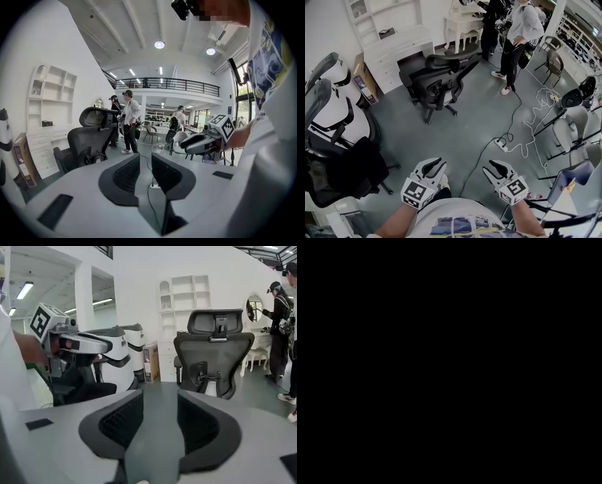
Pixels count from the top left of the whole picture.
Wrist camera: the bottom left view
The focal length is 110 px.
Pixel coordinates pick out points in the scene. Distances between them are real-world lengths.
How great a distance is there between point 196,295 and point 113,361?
1713 mm

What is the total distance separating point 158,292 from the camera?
1.684 m

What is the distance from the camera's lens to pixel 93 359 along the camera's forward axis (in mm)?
253

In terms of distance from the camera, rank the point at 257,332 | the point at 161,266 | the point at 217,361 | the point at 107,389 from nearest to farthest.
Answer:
the point at 217,361
the point at 107,389
the point at 257,332
the point at 161,266

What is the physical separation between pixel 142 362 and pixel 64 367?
1702 mm

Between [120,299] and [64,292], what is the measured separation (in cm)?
257.6

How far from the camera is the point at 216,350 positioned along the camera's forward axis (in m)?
0.615

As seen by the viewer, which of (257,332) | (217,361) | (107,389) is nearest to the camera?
(217,361)

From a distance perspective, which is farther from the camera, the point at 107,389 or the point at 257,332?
the point at 257,332

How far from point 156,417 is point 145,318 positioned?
1.844m

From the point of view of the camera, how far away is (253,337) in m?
0.458

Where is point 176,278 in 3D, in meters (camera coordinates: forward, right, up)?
(1.483, 0.475, 1.545)

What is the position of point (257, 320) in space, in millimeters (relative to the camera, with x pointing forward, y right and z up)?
(1414, 2193, 776)

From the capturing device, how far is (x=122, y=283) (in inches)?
79.94

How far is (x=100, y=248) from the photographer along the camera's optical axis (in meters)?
1.573

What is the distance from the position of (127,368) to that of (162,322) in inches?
46.59

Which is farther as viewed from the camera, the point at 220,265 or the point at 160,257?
the point at 160,257

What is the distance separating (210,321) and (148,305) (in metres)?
1.865

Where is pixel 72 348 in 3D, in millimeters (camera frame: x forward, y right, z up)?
(205, -159, 26)

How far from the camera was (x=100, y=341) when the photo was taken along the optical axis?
220mm

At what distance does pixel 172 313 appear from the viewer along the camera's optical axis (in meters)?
1.868

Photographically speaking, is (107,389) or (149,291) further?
(149,291)

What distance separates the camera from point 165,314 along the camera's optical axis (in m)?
1.922
